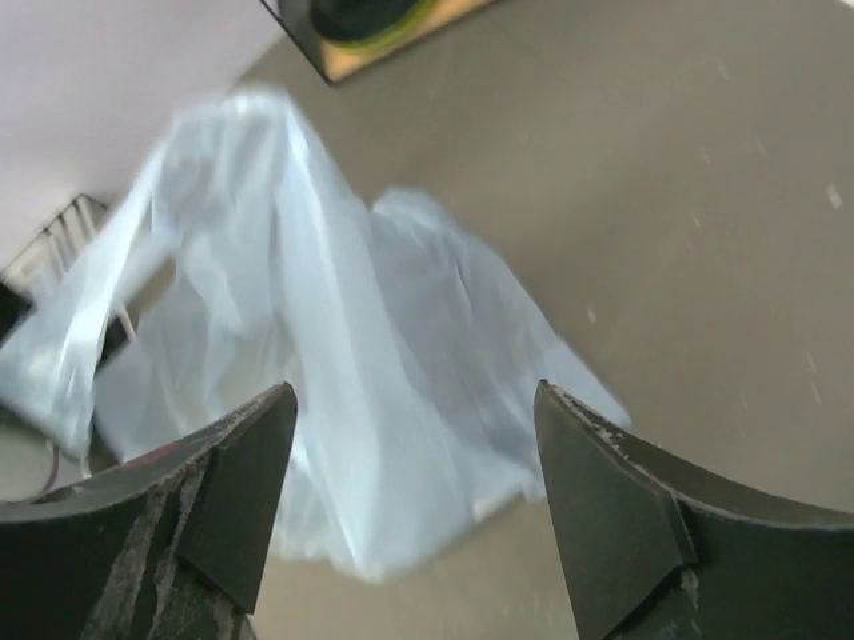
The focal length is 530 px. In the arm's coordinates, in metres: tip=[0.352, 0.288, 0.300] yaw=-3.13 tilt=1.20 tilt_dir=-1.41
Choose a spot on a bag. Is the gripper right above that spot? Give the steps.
Bag: at (298, 247)
Spot straight below the gripper: (546, 452)
Error right in the picture ≈ -0.068 m
Error up in the picture ≈ 0.074 m
Picture right, in the arm's axes = (cos(yaw), sin(yaw)) = (cos(-3.13), sin(-3.13)) = (-1.000, -0.012)
Picture up, in the arm's axes = (-sin(yaw), cos(yaw)) = (0.012, -1.000)
Move = error right × picture right + error up × picture up = -0.068 × (-1.000, -0.012) + 0.074 × (0.012, -1.000) = (0.069, -0.073) m
Target = tip + move = (0.352, 0.288) + (0.069, -0.073) = (0.421, 0.215) m
Distance to move = √(0.069² + (-0.073)²) = 0.100 m
Lined up (within 0.02 m)? 0.100 ≥ 0.02, so no
